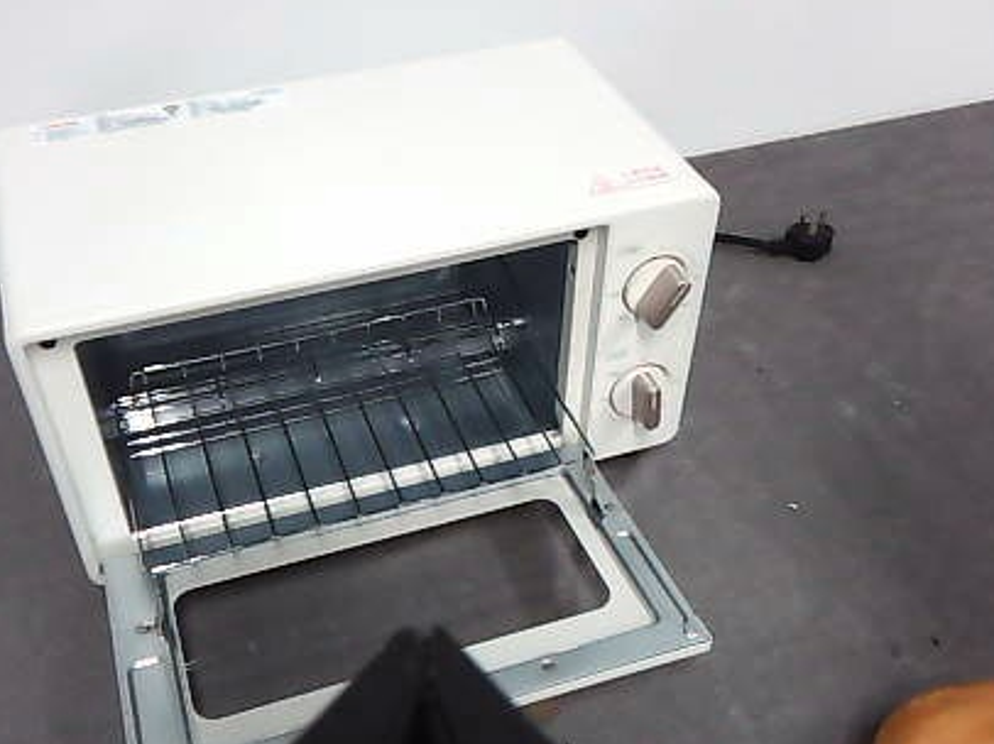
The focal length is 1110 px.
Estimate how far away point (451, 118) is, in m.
0.630
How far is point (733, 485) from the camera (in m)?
0.699
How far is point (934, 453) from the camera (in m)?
0.715
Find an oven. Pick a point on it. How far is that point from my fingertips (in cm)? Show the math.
Where the fingertips would meet: at (429, 709), depth ≈ 12.3 cm
Oven: at (329, 319), depth ≈ 74.7 cm
Forward = object depth - fingertip depth = 74.7 - 12.3 = 62.4 cm
Right of the fingertips ≈ -6.3 cm
Down from the fingertips ≈ -11.2 cm
Distance = √(forward² + right² + down²) = √(62.4² + (-6.3)² + (-11.2)²) = 63.7 cm
